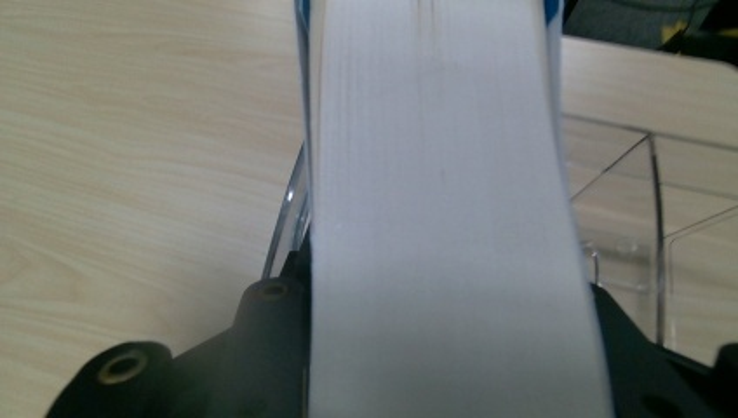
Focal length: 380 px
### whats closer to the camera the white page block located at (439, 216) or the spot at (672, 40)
the white page block located at (439, 216)

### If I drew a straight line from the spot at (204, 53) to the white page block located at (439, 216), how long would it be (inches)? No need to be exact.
15 in

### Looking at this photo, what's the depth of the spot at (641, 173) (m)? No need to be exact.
0.20 m

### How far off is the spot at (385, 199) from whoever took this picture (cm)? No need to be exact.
8 cm

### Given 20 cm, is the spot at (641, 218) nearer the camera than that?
no

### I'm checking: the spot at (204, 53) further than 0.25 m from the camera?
yes

